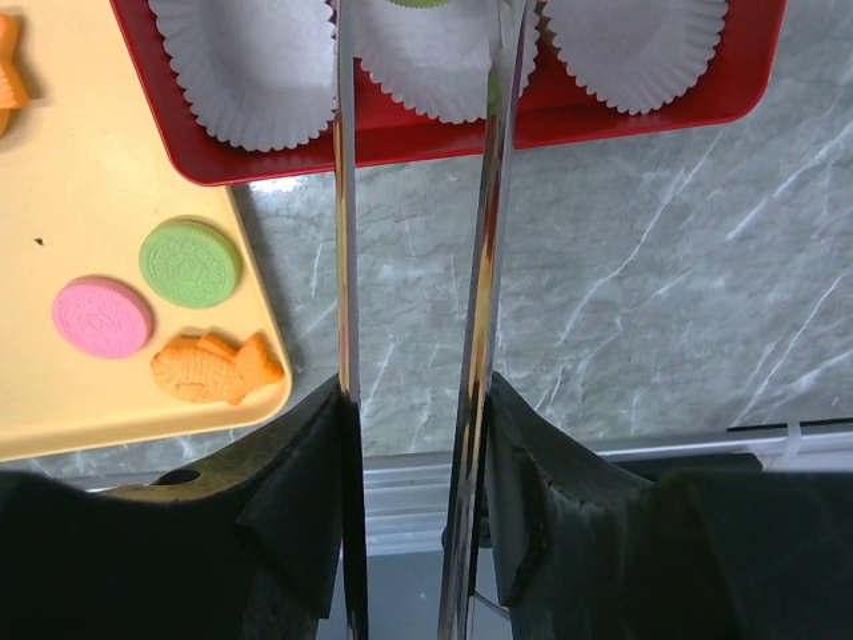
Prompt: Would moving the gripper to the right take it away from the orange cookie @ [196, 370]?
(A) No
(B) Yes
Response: B

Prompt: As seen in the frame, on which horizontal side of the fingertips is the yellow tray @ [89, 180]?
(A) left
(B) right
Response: A

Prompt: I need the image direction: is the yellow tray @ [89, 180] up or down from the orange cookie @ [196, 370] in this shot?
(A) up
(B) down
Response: A

